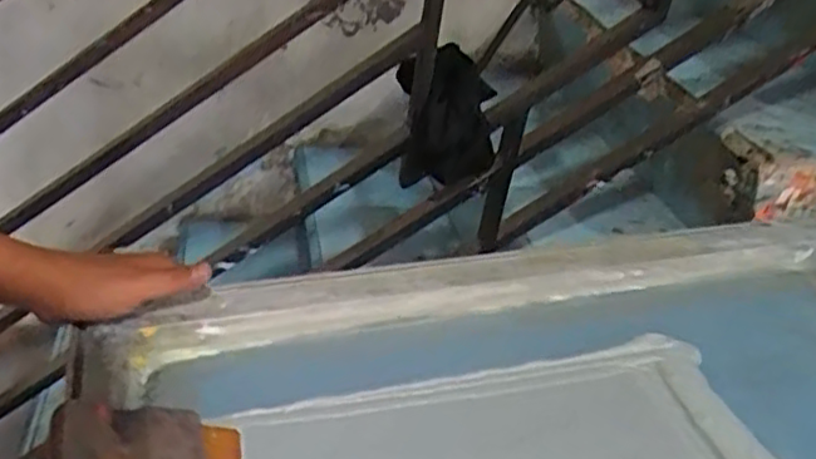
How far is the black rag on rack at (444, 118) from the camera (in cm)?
100.8
